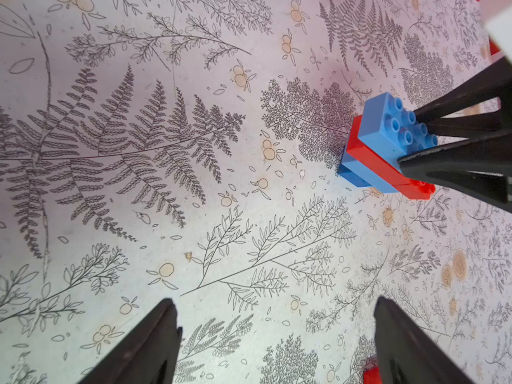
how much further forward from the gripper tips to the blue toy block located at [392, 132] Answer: Around 9.8 cm
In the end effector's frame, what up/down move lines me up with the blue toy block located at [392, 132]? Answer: 2.6 cm up
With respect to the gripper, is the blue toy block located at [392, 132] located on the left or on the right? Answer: Right
